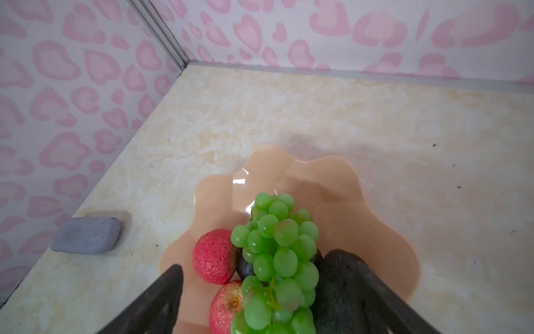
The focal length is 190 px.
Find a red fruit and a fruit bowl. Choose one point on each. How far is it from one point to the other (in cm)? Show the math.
Red fruit: at (215, 251), depth: about 20.4 cm
Fruit bowl: at (321, 182), depth: about 21.9 cm
Gap across the image: about 13.8 cm
Depth gap = 21.9 - 20.4 = 1.5 cm
Straight-line distance = sqrt(gap across the image^2 + depth gap^2) = sqrt(13.8^2 + 1.5^2) = 13.9 cm
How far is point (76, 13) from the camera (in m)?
0.401
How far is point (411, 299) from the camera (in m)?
0.185
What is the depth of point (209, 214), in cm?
25.2
